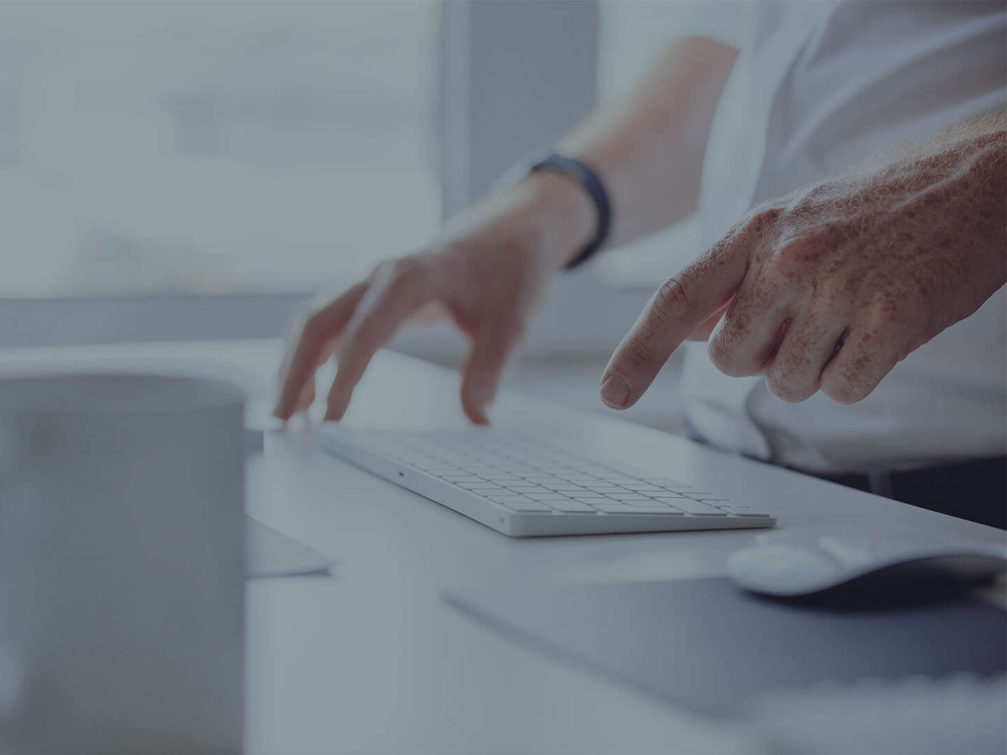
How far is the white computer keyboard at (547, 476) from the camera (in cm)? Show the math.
Edge pixels: (323, 425), (745, 528)
True span ≈ 17.6 cm
Span in the image = √((745 − 323)² + (528 − 425)²) = 434 px
Focal length ≈ 2680 px
Depth = focal length × true span / span in the image = 2680 × 17.6 / 434 = 108.7 cm
